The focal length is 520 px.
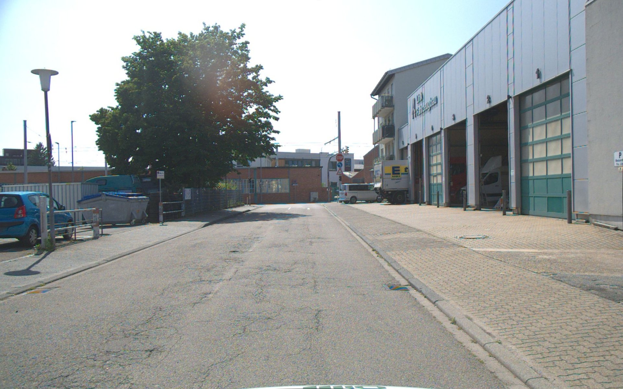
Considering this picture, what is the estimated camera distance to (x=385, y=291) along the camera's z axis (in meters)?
8.19

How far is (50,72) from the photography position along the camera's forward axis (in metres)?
13.7

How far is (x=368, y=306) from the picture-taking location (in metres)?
7.19

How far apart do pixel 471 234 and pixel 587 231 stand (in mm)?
3098

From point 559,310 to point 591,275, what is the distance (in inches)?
97.5

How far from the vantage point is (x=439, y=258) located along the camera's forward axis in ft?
36.7

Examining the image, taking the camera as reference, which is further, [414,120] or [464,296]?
[414,120]

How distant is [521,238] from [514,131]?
9.19 meters

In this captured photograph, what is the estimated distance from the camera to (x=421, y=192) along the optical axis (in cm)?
4466

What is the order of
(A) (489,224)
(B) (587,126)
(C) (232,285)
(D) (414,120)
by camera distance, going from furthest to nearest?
(D) (414,120)
(A) (489,224)
(B) (587,126)
(C) (232,285)

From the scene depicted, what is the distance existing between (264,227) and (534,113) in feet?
38.7

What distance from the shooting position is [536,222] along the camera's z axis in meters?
17.5

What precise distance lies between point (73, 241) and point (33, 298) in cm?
789

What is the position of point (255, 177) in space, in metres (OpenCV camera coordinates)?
(-9.01, -1.90, 77.41)

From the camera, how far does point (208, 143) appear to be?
117ft

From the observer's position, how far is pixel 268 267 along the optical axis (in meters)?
10.7

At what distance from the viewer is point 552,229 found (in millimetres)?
15557

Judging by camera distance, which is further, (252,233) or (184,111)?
(184,111)

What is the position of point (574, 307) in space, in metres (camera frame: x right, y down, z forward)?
(3.09, 1.32, 6.29)

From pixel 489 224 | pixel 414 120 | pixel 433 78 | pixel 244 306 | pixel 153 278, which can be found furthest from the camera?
pixel 414 120

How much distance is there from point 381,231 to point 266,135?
70.6 ft

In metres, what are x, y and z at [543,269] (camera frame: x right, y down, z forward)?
(3.89, 1.27, 8.95)

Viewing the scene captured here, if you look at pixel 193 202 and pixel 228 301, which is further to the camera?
pixel 193 202
